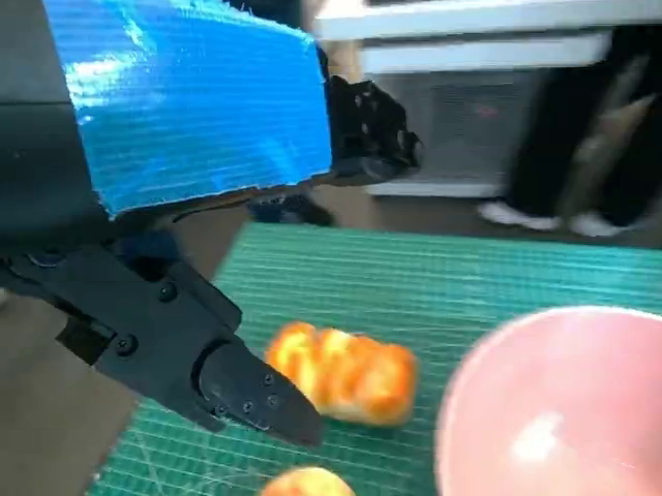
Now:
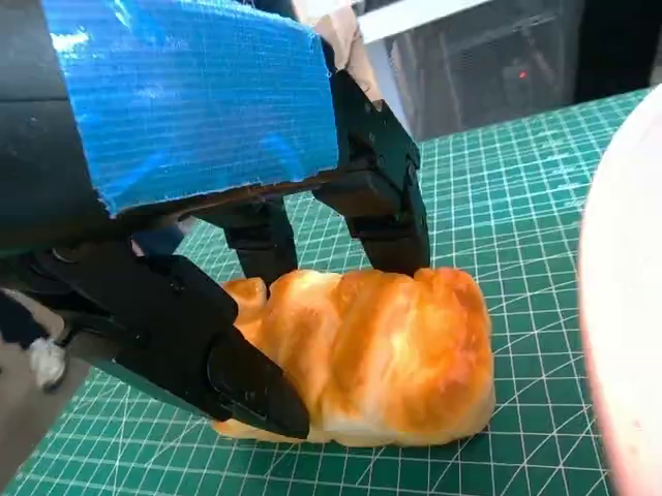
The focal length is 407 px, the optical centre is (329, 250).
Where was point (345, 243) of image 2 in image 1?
[340, 304]
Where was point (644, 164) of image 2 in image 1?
[473, 368]
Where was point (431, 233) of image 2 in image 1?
[393, 311]
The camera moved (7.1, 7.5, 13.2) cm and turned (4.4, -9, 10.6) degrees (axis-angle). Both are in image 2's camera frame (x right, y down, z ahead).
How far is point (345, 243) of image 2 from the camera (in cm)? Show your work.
In image 1: (340, 304)
Lens distortion: small
With the camera's turn undone = (340, 304) rotated by (-4.4, 9, -10.6) degrees = (418, 328)
Shift in y = 328 − 243 = 85 px
Pixels from centre = 328 − 250 = 78 px
Depth = (focal length × move down − pixels from centre × move ahead) ÷ shift = (407 × 7.5 − 78 × 13.2) ÷ 85 = (3052.5 − 1029.6) ÷ 85 = 2022.9 ÷ 85 = 23.8 cm
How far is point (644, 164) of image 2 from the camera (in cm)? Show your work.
In image 1: (473, 368)
Lens distortion: small
With the camera's turn undone = (473, 368) rotated by (-4.4, 9, -10.6) degrees = (579, 375)
Shift in y = 375 − 164 = 211 px
Pixels from centre = 375 − 250 = 125 px
Depth = (focal length × move down − pixels from centre × move ahead) ÷ shift = (407 × 7.5 − 125 × 13.2) ÷ 211 = (3052.5 − 1650) ÷ 211 = 1402.5 ÷ 211 = 6.6 cm
